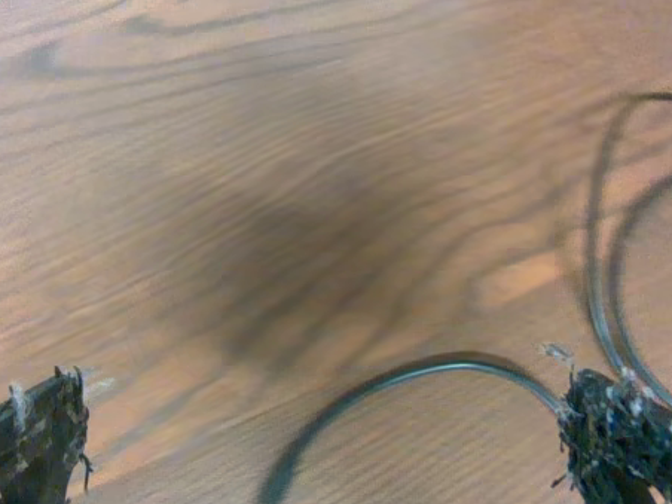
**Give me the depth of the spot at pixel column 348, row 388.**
Its depth is about 0.237 meters.

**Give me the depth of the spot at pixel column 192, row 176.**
Its depth is about 0.284 meters.

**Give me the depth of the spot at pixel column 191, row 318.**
Its depth is about 0.248 meters.

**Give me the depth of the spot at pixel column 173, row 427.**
Its depth is about 0.225 meters.

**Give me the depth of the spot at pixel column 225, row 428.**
Its depth is about 0.226 meters.

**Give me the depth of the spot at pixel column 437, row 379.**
Its depth is about 0.241 meters.

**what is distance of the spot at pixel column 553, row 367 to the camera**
Approximately 0.247 meters.

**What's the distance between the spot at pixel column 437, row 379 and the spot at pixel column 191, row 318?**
About 0.129 meters, straight-line.

